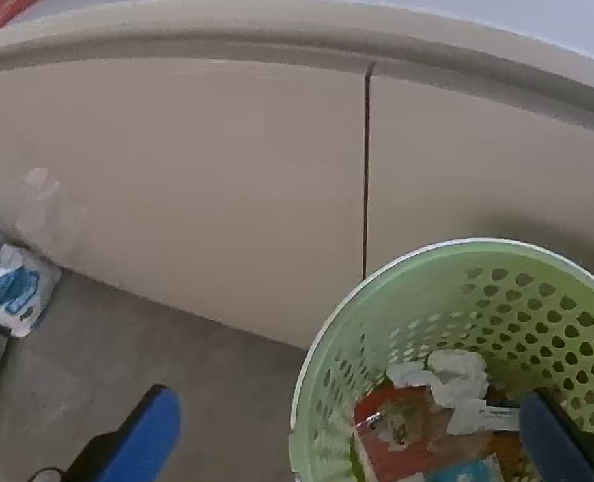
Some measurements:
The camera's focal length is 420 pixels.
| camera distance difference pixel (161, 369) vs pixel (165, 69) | 27.6 inches. |
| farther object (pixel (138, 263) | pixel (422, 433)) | Pixel (138, 263). |
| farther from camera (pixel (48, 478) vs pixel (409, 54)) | Pixel (409, 54). |
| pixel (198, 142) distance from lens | 14.9 inches. |
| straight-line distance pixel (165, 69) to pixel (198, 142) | 3.4 inches. |
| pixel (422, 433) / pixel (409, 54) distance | 14.5 inches. |
